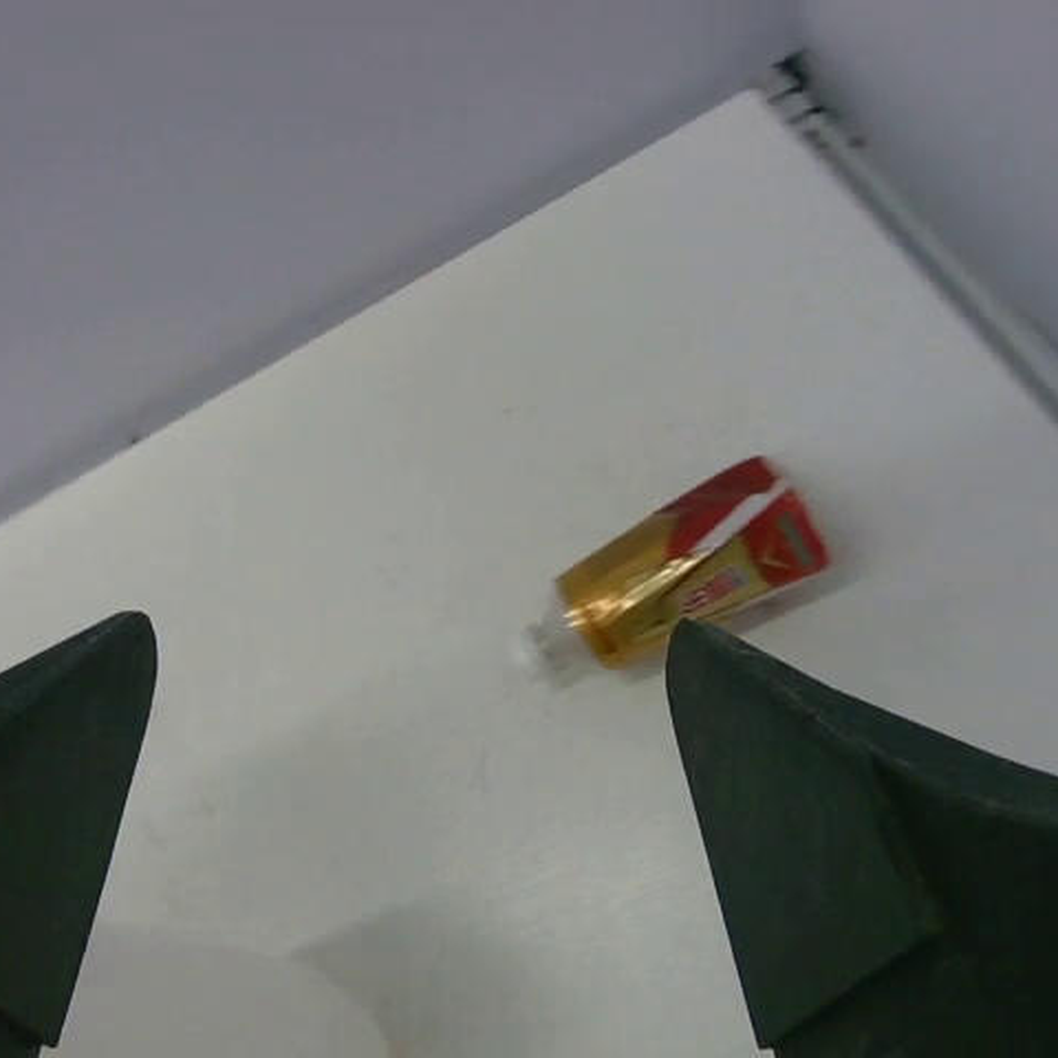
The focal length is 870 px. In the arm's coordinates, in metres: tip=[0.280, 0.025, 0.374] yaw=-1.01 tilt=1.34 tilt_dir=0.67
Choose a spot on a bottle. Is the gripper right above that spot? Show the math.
Bottle: at (737, 538)
Going straight down, the gripper lands at: (714, 842)
Offset right in the picture ≈ 0.039 m
Offset up in the picture ≈ 0.140 m
Picture right, in the arm's axes = (cos(yaw), sin(yaw)) = (cos(-1.01), sin(-1.01)) = (0.532, -0.847)
Picture up, in the arm's axes = (-sin(yaw), cos(yaw)) = (0.847, 0.532)
Move = offset right · picture right + offset up · picture up = 0.039 · (0.532, -0.847) + 0.140 · (0.847, 0.532) = (0.139, 0.041) m
New position = tip + move = (0.280, 0.025) + (0.139, 0.041) = (0.419, 0.066) m
Distance to move = √(0.139² + 0.041²) = 0.145 m
Lined up (within 0.02 m)? 0.145 ≥ 0.02, so no
